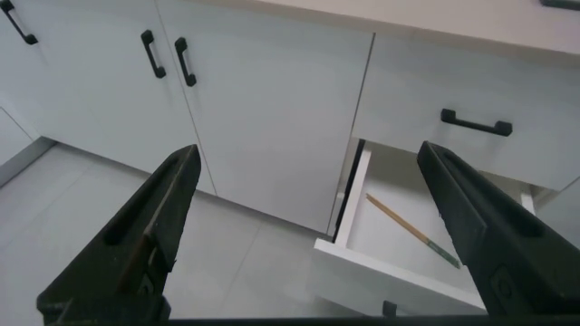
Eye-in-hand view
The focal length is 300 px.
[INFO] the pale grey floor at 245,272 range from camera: 36.3 inches
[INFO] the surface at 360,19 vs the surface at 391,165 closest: The surface at 360,19
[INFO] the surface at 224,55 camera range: 21.6 inches
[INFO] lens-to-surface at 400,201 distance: 27.1 inches
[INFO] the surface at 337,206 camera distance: 30.4 inches
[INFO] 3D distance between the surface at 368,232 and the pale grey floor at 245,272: 18.0 inches
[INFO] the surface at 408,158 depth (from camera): 30.0 inches
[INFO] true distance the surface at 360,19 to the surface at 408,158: 17.8 inches
